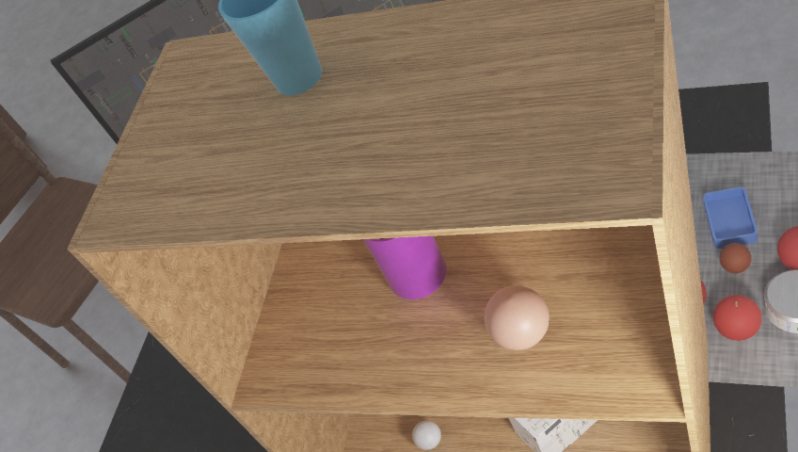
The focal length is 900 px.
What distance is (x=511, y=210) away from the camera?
2.179 feet

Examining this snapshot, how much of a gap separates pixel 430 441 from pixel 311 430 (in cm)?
16.4

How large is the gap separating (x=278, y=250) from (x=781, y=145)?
1.858 metres

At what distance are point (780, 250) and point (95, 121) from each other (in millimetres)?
3027

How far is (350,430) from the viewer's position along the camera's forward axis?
4.313ft

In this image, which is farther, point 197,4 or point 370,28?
point 197,4

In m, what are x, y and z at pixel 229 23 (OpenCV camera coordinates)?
(-0.145, -0.173, 0.766)

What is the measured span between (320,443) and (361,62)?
60.5 cm

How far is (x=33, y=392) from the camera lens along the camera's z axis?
9.327 ft

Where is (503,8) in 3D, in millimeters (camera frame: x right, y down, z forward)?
(94, -195, 810)

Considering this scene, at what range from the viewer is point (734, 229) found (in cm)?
132.4

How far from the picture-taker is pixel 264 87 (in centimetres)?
85.1

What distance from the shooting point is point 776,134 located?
8.357ft

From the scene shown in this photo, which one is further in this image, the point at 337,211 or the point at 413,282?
the point at 413,282

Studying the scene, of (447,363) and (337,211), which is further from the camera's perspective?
(447,363)

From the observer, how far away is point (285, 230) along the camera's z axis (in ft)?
2.380

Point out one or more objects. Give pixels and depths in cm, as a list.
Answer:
- ball (426, 435): 122.9 cm

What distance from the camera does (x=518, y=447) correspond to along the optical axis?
121.6cm
